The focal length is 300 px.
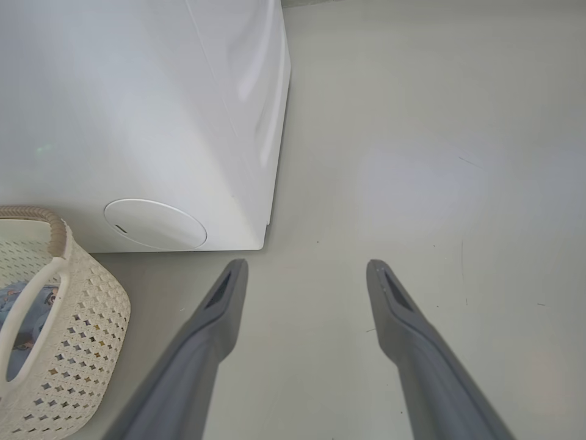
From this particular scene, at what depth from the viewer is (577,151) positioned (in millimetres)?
402

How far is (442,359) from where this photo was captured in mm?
66

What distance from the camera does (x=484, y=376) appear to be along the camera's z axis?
27.7 cm

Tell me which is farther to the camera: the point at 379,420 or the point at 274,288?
the point at 274,288

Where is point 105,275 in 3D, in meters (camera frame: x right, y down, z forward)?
(-0.197, 0.059, 0.319)

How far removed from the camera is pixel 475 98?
49.2cm

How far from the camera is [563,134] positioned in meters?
0.42

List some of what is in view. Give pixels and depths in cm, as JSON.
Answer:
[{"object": "washing machine", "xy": [90, 110], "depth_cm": 20.0}]

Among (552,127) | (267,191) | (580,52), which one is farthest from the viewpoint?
(580,52)

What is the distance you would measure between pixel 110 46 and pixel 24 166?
168mm

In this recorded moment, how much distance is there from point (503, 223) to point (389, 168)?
0.512ft

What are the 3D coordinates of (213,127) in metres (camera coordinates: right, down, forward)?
(-0.059, -0.069, 0.227)

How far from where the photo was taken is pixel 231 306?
83mm

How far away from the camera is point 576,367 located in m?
0.27

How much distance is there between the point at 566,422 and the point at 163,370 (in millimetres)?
353

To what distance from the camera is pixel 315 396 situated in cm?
28.9

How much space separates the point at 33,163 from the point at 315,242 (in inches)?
11.37

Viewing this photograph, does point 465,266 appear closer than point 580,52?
Yes
